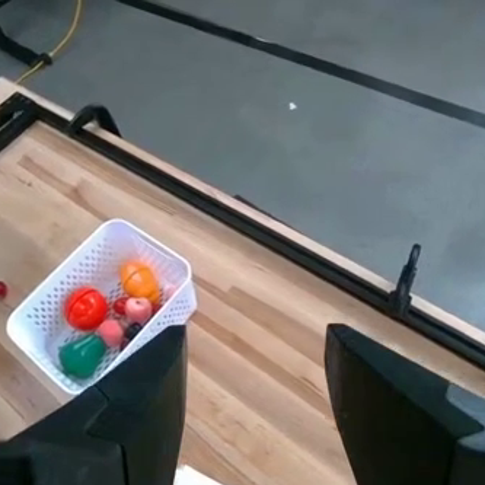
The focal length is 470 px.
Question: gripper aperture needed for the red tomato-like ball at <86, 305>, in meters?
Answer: 0.053 m.

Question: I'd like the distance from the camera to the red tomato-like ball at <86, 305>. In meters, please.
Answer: 0.589 m.

